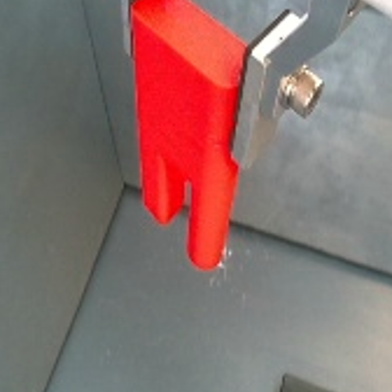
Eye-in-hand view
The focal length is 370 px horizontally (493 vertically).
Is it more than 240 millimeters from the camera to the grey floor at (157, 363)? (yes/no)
yes
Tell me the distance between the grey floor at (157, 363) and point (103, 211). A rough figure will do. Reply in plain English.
Best guess: 138 millimeters.
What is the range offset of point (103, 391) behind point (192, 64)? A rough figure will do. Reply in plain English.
By about 211 millimeters.
